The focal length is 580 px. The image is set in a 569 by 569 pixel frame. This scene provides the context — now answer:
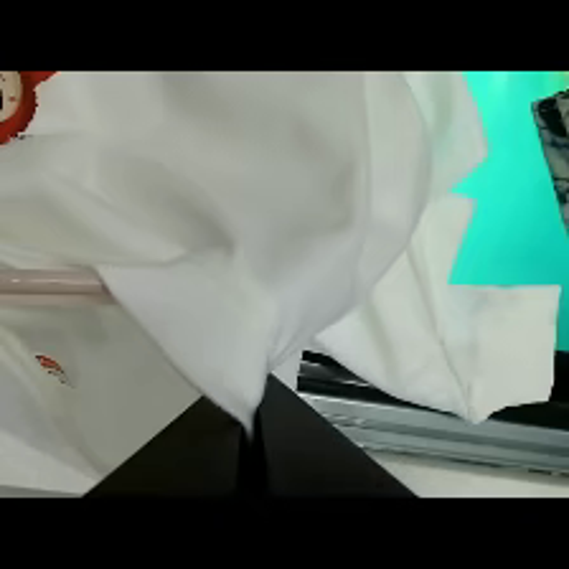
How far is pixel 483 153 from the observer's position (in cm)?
38.7

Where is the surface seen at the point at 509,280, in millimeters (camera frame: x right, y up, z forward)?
(188, 25, 418)

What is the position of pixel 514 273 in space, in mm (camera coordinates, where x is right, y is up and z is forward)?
(191, 31, 417)

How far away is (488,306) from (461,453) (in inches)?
4.84

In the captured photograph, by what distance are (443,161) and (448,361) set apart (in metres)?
0.142

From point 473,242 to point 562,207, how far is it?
0.065 metres

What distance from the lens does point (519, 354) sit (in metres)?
0.434

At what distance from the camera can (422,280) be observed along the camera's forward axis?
0.408 m

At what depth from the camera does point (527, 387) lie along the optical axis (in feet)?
1.452

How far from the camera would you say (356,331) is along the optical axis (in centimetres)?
41.5

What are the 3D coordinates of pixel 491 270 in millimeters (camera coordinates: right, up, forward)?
(174, 32, 415)

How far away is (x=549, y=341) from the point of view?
0.434 meters

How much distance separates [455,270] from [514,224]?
1.96 inches

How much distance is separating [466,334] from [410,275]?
0.064 meters

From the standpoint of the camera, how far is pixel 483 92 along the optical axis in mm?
376

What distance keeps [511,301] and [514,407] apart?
90 millimetres

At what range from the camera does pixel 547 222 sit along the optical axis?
16.04 inches

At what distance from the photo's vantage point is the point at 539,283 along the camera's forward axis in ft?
1.380
